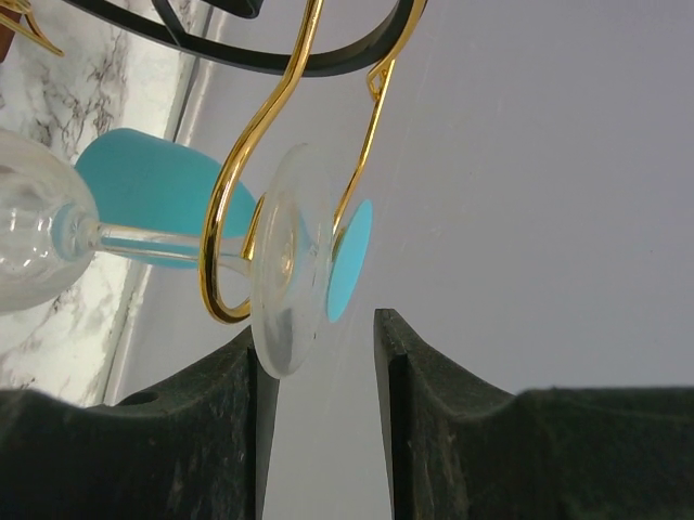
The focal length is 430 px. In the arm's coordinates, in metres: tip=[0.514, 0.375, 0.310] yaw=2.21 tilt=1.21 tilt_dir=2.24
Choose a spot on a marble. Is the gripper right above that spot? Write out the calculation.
Marble: pixel (114, 80)
Going straight down, the gripper lands at: (318, 310)
Offset right in the picture ≈ 0.191 m, after correcting for the viewing angle (in raw pixels, the point is left of the landing spot)
Offset up in the picture ≈ -0.050 m, after correcting for the viewing angle (in raw pixels, the point is above the landing spot)
Picture right, in the arm's axes = (cos(yaw), sin(yaw)) = (cos(2.21), sin(2.21)) = (-0.597, 0.803)
Picture up, in the arm's axes = (-sin(yaw), cos(yaw)) = (-0.803, -0.597)
Move = offset right × picture right + offset up × picture up = 0.191 × (-0.597, 0.803) + (-0.050) × (-0.803, -0.597) = (-0.074, 0.183) m
Target = tip + move = (0.514, 0.375) + (-0.074, 0.183) = (0.440, 0.558) m
Distance to move = √((-0.074)² + 0.183²) = 0.197 m
Lined up (within 0.02 m)? 0.197 ≥ 0.02, so no
